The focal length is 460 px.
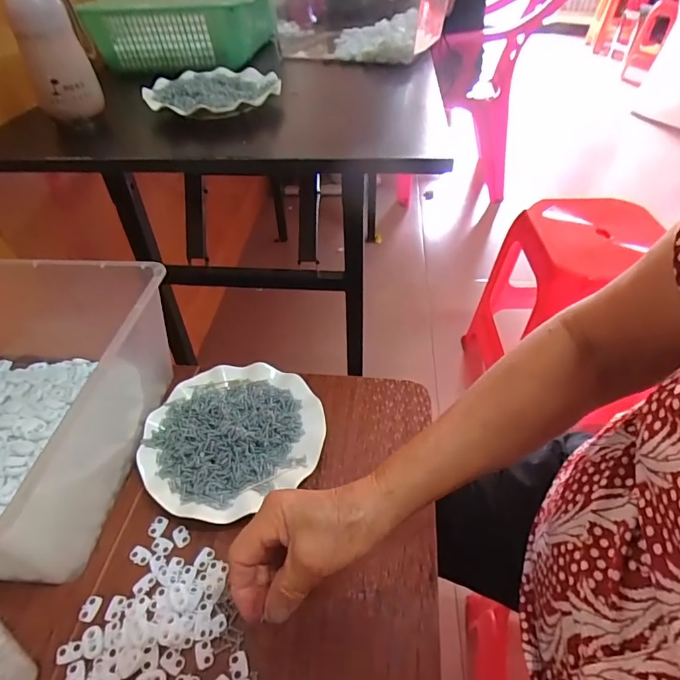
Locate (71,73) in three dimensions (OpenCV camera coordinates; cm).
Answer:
(-33.6, -33.3, 57.1)

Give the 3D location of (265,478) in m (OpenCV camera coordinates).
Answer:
(-0.073, 0.135, 0.444)

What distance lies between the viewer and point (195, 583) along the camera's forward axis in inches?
15.15

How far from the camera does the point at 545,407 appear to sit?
318 mm

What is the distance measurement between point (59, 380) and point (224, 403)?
0.215 meters

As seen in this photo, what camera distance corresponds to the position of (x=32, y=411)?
494 mm

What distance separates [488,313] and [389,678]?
3.367ft

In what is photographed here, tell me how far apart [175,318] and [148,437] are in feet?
1.368

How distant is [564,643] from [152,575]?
1.050ft

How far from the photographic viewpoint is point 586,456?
1.072ft

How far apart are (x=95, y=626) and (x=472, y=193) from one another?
2071 mm

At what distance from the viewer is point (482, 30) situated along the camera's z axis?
158.8cm

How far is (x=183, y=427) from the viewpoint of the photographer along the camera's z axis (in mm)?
470

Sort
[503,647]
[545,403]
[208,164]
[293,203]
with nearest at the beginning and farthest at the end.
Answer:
[545,403], [208,164], [503,647], [293,203]

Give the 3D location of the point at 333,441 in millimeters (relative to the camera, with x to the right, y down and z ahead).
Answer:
(-7, 108, 489)

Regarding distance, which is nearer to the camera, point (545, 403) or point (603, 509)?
point (603, 509)

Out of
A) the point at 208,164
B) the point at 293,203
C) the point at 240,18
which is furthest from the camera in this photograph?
the point at 293,203

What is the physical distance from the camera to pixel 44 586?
389 millimetres

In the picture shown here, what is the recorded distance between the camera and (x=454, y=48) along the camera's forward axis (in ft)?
4.832

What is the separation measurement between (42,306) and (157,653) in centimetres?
40.8

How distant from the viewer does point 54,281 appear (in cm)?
51.7

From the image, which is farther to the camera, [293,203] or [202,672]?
[293,203]

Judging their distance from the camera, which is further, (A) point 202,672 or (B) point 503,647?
(B) point 503,647
